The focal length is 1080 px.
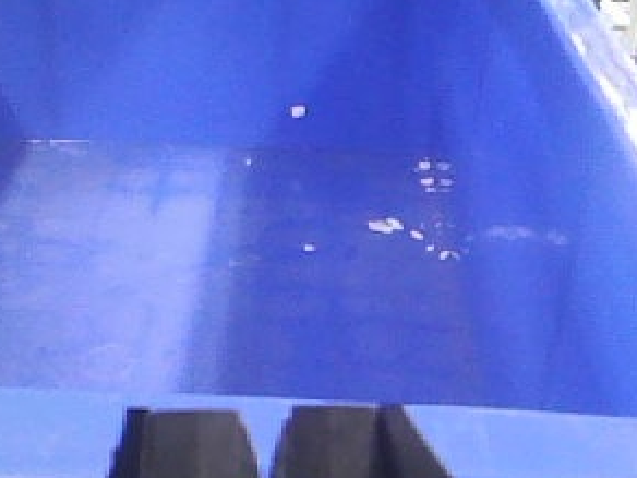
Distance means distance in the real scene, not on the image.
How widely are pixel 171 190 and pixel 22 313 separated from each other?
12.9 centimetres

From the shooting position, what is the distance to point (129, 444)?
0.10 meters

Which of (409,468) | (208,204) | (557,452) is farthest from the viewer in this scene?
(208,204)

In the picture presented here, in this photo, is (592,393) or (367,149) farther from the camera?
(367,149)

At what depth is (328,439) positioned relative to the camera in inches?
4.09

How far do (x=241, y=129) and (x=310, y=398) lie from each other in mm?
231

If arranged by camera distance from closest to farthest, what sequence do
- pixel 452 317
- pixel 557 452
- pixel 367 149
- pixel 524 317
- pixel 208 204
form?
pixel 557 452, pixel 524 317, pixel 452 317, pixel 208 204, pixel 367 149

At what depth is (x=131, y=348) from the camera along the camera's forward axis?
465 mm

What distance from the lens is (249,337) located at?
1.557 feet

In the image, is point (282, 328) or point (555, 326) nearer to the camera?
point (555, 326)

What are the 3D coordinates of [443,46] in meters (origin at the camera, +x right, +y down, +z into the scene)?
(0.068, -0.104, 0.588)

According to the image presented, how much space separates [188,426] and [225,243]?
0.44 m

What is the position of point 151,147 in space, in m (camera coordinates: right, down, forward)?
(-0.098, -0.054, 0.631)

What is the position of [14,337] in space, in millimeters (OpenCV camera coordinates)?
(-132, 42, 467)

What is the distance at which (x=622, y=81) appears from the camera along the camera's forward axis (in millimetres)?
307

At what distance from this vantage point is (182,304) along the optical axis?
1.624 ft

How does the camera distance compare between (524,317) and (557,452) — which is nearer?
(557,452)

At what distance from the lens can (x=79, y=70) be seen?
2.018 feet

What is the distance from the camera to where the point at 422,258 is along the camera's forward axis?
0.54 meters

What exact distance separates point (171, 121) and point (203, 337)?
194 millimetres

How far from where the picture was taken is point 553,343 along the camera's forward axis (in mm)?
348

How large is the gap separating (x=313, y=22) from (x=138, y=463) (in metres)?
0.52

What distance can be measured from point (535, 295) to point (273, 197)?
0.23 m
